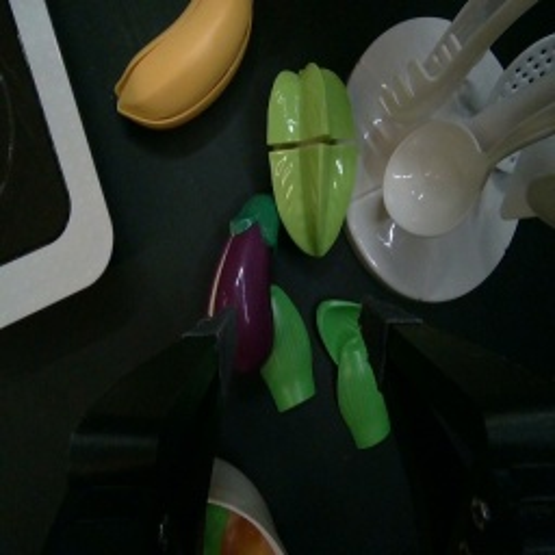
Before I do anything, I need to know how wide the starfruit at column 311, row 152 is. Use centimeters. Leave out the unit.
4.8
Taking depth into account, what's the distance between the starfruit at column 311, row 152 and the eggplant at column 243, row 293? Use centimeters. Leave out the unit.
6.5
